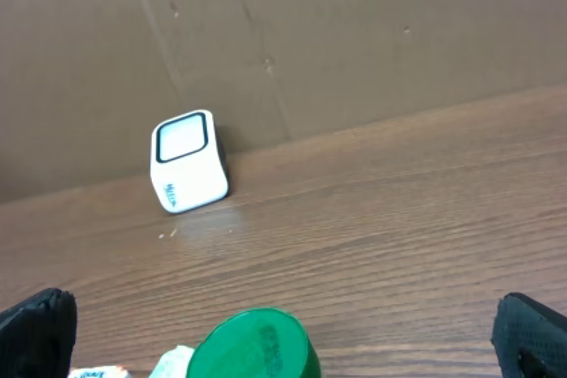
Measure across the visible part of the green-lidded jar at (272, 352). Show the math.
Actual span ≈ 6.5 cm
Edges: (195, 352), (315, 352)
Span in pixels = 315 − 195 = 120 px
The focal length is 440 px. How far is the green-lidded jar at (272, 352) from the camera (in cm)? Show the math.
Distance from the camera = focal length × actual span ÷ span in pixels = 440 × 6.5 ÷ 120 = 23.8 cm
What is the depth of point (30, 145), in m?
0.765
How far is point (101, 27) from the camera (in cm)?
63.1
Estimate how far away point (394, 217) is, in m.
0.421
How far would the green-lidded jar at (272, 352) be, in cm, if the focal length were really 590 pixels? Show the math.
Distance from the camera = focal length × actual span ÷ span in pixels = 590 × 6.5 ÷ 120 = 32.0 cm
